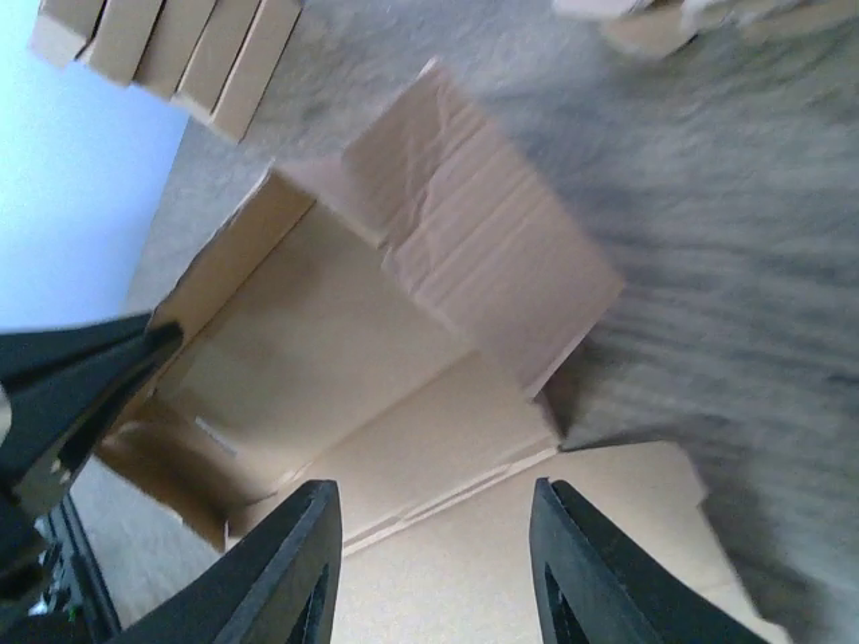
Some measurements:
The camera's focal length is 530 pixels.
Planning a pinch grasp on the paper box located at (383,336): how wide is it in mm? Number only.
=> 134
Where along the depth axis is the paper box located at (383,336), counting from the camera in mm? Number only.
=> 227
